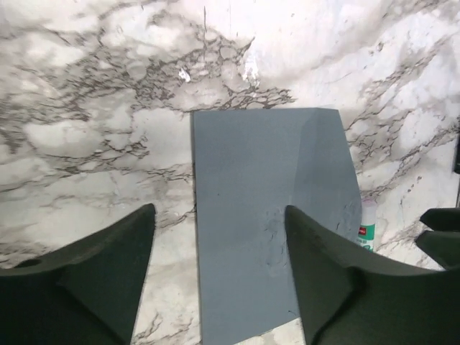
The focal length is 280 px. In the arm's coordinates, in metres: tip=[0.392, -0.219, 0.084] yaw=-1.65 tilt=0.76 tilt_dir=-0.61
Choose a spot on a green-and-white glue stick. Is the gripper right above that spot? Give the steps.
Green-and-white glue stick: at (366, 233)
Going straight down, the gripper lands at: (183, 182)
Offset right in the picture ≈ 0.184 m
Offset up in the picture ≈ -0.072 m
Picture right, in the arm's axes = (cos(yaw), sin(yaw)) = (cos(-1.65), sin(-1.65)) = (-0.079, -0.997)
Picture up, in the arm's axes = (-sin(yaw), cos(yaw)) = (0.997, -0.079)
Move = offset right * picture right + offset up * picture up = 0.184 * (-0.079, -0.997) + (-0.072) * (0.997, -0.079) = (-0.086, -0.178) m
Goal = tip + move = (0.392, -0.219) + (-0.086, -0.178) = (0.306, -0.397) m
Distance to move = sqrt((-0.086)^2 + (-0.178)^2) = 0.198 m
Lined up (within 0.02 m)? 0.198 >= 0.02, so no
